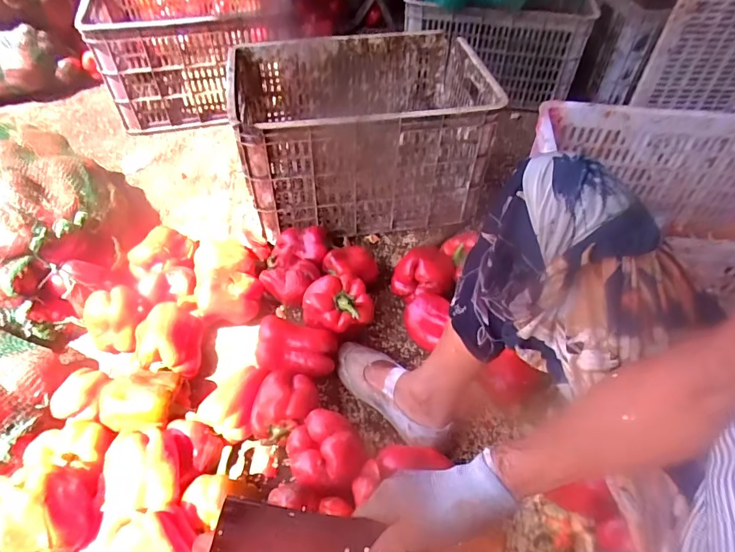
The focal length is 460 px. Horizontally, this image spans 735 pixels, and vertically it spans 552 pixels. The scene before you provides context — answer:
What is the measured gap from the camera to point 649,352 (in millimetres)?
419

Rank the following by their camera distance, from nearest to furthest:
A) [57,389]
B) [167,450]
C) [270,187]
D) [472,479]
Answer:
[472,479] → [167,450] → [57,389] → [270,187]

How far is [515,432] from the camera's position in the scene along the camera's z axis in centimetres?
74.8

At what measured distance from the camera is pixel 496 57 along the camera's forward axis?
1.344 metres

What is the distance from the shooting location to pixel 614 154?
0.903 meters

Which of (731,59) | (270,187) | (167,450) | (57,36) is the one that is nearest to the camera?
(167,450)

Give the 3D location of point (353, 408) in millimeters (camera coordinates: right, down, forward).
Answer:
(-23, 220, 761)

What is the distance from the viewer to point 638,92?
1.279m

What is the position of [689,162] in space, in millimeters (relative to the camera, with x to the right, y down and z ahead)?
(636, -223, 905)

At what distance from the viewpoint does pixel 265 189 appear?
90.0 centimetres

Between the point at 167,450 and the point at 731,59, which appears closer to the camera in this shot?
the point at 167,450

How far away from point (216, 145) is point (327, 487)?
39.79 inches

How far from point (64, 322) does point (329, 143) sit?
0.577 metres

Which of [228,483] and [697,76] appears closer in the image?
[228,483]

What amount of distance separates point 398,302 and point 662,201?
597 mm

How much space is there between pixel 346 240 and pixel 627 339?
0.682 metres

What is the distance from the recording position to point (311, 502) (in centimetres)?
58.2

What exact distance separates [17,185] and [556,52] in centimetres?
133.3

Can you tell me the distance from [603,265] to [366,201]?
660 millimetres

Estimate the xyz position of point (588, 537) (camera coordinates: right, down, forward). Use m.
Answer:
(0.298, 0.353, 0.619)

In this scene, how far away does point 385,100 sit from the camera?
1219 mm

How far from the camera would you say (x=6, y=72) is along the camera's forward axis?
1344mm

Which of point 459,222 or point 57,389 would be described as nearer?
point 57,389
